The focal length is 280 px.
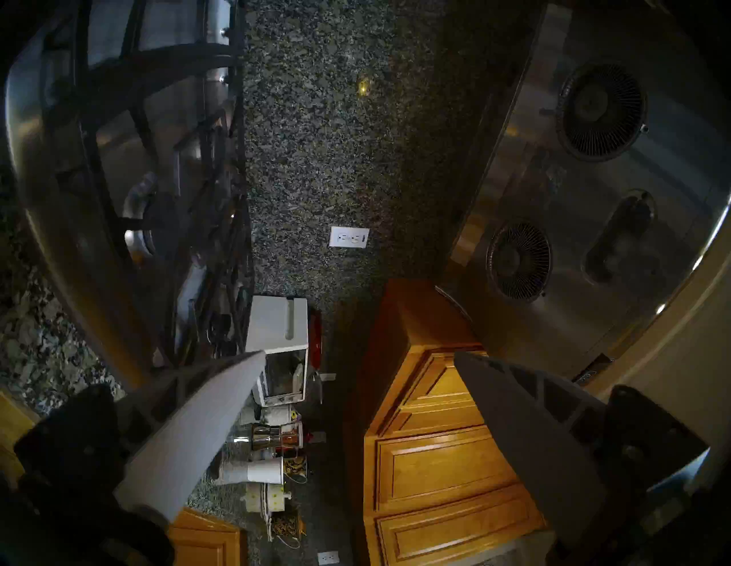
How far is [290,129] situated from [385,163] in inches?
9.37

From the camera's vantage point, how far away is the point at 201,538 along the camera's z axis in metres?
0.708

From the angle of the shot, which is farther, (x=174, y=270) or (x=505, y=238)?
(x=505, y=238)

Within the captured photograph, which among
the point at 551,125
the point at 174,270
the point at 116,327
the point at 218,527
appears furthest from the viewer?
the point at 218,527

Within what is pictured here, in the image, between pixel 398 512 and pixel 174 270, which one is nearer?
pixel 174 270

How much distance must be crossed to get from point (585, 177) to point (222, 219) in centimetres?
66.7

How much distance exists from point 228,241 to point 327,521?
165.8cm

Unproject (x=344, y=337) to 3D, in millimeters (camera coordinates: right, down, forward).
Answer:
(-67, 233, 1133)

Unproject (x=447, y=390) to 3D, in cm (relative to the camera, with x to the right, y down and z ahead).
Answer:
(30.3, 38.4, 94.9)

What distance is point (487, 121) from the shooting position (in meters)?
0.625

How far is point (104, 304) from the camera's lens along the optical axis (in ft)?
0.570

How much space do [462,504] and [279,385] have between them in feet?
4.018

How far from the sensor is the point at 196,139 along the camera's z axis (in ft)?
0.968

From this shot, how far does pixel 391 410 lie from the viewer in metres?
1.035

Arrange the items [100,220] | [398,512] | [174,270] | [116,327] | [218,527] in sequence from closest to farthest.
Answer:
[100,220] → [116,327] → [174,270] → [218,527] → [398,512]

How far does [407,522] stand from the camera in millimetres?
1193

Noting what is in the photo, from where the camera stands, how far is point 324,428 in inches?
67.39

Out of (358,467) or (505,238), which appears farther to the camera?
(358,467)

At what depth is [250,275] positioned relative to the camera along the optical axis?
0.714 meters

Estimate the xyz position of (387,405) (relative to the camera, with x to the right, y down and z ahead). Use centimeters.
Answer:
(9.9, 46.5, 101.4)

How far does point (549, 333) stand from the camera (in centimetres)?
56.9

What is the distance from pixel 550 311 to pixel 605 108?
0.420 m

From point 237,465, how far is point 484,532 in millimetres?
1376
